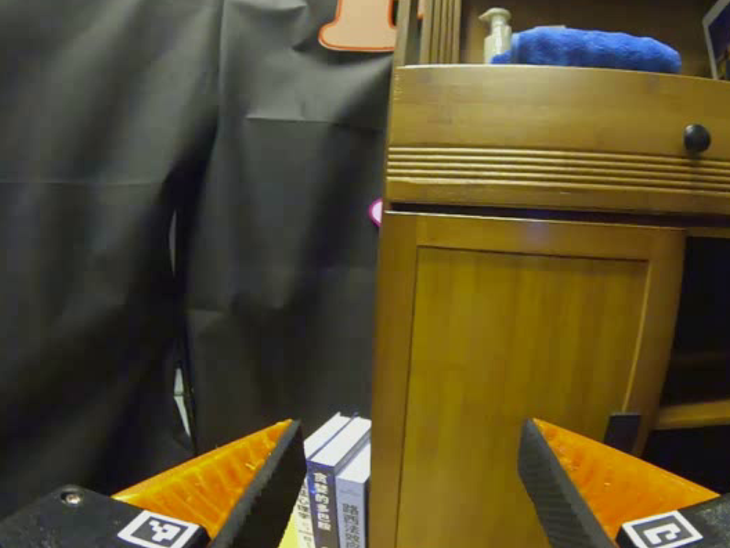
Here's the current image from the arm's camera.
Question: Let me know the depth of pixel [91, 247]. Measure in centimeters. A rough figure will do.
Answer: 54 cm

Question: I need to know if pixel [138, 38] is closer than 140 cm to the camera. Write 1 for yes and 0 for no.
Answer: 1

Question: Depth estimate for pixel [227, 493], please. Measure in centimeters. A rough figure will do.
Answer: 11 cm

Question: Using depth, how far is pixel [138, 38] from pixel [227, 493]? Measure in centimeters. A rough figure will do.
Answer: 74 cm

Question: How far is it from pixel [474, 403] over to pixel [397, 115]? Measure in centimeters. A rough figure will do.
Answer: 31 cm

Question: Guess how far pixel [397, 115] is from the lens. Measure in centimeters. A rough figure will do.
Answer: 38 cm

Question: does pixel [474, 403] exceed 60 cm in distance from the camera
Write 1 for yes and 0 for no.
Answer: 0

